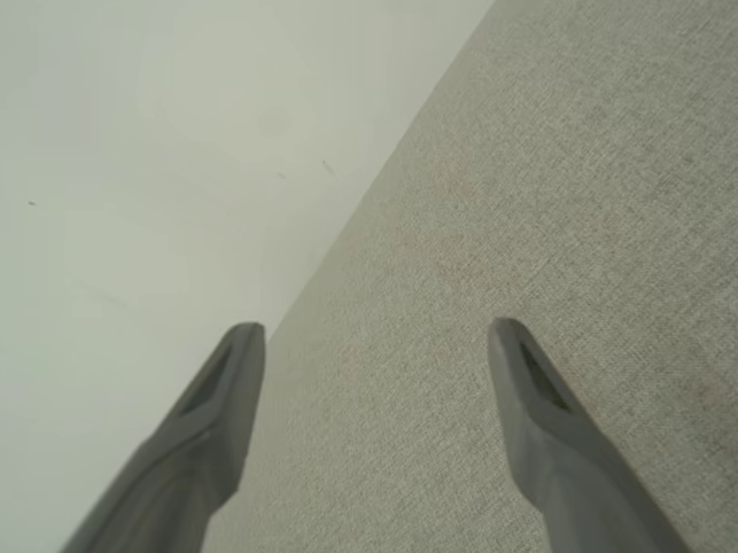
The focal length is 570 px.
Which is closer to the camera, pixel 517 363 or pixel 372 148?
pixel 517 363

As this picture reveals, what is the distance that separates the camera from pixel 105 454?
824 mm

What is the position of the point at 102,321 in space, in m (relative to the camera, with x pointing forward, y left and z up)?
(0.714, 0.330, -0.057)

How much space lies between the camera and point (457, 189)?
29.3cm

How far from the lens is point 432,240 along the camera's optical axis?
11.47 inches

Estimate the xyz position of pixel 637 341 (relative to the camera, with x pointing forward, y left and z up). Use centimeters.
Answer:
(16.1, -8.0, -1.9)

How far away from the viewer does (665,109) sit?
0.190 m

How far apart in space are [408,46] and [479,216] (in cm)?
37.5

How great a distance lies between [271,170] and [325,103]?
94 millimetres

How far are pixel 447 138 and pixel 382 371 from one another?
0.486 feet

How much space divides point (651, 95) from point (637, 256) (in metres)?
0.065

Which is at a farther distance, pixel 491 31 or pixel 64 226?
pixel 64 226

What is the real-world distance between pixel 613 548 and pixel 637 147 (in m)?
0.165

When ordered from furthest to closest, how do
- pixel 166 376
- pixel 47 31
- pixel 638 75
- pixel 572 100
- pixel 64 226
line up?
1. pixel 166 376
2. pixel 64 226
3. pixel 47 31
4. pixel 572 100
5. pixel 638 75

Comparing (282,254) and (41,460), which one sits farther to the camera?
(41,460)

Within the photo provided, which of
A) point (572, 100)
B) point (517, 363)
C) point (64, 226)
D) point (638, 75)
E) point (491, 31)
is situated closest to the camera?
point (517, 363)

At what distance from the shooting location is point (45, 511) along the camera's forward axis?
2.863 ft

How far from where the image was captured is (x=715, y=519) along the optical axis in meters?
0.125

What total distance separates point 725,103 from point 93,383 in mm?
786

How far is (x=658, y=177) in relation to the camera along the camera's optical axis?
0.180 m

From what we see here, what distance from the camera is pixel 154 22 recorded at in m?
0.553

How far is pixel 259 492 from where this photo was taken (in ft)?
1.145

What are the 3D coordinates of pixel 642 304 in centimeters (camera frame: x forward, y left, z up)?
(16.5, -8.3, -0.8)
